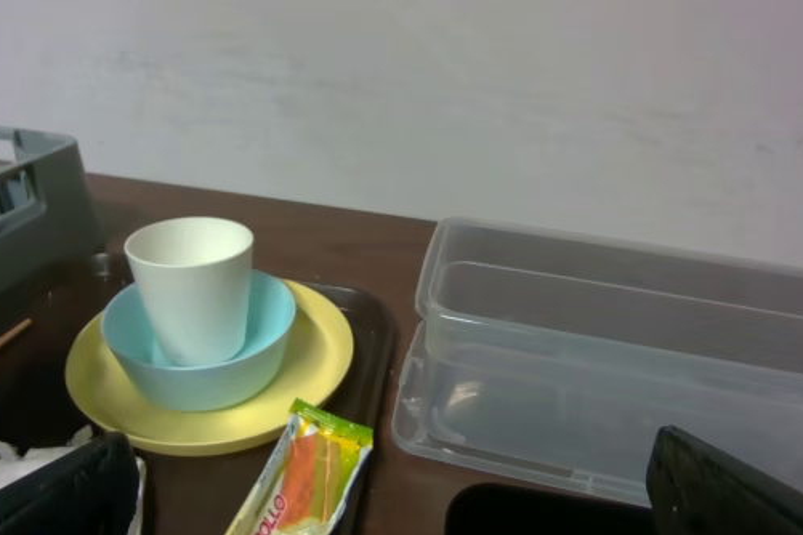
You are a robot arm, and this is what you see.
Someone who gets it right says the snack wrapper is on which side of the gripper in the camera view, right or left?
Left
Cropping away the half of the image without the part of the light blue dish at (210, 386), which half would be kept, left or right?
Left
